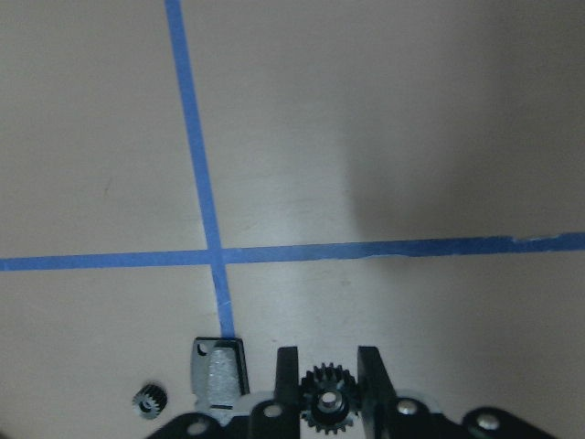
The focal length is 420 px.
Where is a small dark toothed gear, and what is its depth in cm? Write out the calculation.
Location: (149, 401)
Edge pixels: (140, 391), (160, 412)
Apparent size = √((160 − 140)² + (412 − 391)²) = 29 px
Physical size ≈ 2.1 cm
Depth = focal length × physical size / apparent size = 420 × 2.1 / 29 = 30.4 cm
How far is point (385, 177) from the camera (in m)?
0.242
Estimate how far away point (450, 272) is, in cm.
24.4
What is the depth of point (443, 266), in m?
0.244
